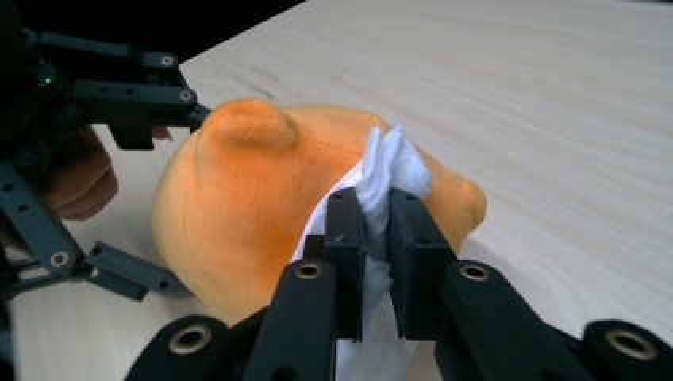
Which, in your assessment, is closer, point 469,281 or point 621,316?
point 469,281

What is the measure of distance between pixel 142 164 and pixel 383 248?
0.304 meters

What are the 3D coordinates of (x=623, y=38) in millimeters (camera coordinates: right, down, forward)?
(264, -139, 315)

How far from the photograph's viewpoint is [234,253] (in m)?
0.110

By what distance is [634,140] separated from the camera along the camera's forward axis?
23.3cm

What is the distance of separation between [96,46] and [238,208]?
108 millimetres

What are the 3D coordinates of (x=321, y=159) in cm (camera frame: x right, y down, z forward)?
(-0.5, -1.0, 10.9)

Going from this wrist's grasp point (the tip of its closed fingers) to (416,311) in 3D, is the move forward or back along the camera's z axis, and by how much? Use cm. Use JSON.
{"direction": "back", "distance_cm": 3.8}

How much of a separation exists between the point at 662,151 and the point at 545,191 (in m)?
0.083

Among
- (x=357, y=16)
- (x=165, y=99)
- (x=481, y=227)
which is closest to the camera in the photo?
(x=165, y=99)

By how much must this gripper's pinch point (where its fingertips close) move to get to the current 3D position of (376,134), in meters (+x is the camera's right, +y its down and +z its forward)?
(0.005, -0.025, 0.001)

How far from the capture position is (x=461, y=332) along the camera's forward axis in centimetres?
6.2

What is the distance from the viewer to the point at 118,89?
6.05 inches

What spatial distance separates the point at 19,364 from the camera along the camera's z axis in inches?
8.13

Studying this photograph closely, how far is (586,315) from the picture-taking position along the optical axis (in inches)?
6.55

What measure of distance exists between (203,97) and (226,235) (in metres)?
0.322

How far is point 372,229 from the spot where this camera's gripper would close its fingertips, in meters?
0.016

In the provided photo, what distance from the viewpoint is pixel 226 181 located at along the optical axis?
0.118m

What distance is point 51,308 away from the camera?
230mm

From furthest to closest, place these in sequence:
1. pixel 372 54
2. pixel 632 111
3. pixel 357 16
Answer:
pixel 357 16
pixel 372 54
pixel 632 111

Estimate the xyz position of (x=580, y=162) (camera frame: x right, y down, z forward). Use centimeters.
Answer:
(16.3, -1.8, 22.9)

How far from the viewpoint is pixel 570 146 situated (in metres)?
0.240

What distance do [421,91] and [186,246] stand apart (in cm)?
25.8

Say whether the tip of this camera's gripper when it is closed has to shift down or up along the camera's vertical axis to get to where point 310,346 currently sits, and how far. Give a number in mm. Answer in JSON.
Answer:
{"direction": "down", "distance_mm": 16}

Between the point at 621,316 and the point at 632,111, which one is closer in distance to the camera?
the point at 621,316

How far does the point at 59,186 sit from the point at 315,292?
0.168 m

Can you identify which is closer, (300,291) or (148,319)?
(300,291)
